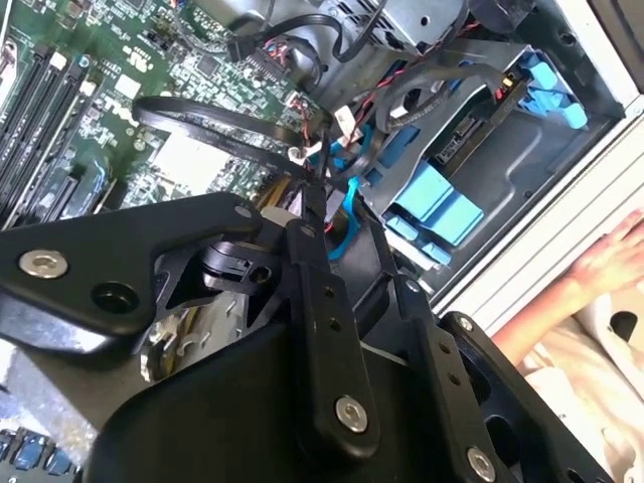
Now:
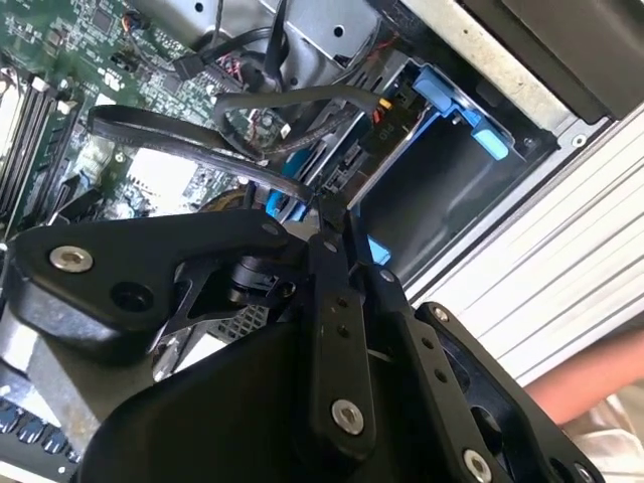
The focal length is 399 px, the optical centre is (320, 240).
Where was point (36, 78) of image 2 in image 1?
[56, 56]
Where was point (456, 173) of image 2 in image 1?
[501, 146]
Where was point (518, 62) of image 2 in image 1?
[614, 50]
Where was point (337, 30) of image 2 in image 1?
[423, 20]
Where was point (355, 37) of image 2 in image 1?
[438, 26]
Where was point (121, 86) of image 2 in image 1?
[149, 66]
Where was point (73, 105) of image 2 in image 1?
[92, 87]
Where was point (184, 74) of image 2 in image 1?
[236, 58]
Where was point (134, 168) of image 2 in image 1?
[159, 156]
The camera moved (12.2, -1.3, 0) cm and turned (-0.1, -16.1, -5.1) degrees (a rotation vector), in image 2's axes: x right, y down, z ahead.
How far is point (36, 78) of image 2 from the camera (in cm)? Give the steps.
In image 1: (56, 56)
Lens distortion: small
With the camera's turn undone = (56, 56) rotated by (0.1, 16.1, 5.1) degrees = (209, 62)
Disparity in x = 209 - 36 = 173 px
Pixels from centre = 209 - 320 = -111 px
Depth = (focal length * move right - pixels from centre * move ahead) / disparity = (399 * 12.2 - (-111) * 0) / 173 = (4867.8 - 0) / 173 = 4867.8 / 173 = 28.1 cm
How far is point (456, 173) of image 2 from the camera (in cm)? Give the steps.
In image 1: (501, 146)
Lens distortion: small
With the camera's turn undone = (501, 146) rotated by (0.1, 16.1, 5.1) degrees = (671, 152)
Disparity in x = 671 - 456 = 215 px
Pixels from centre = 671 - 320 = 351 px
Depth = (focal length * move right - pixels from centre * move ahead) / disparity = (399 * 12.2 - 351 * 0) / 215 = (4867.8 - 0) / 215 = 4867.8 / 215 = 22.6 cm
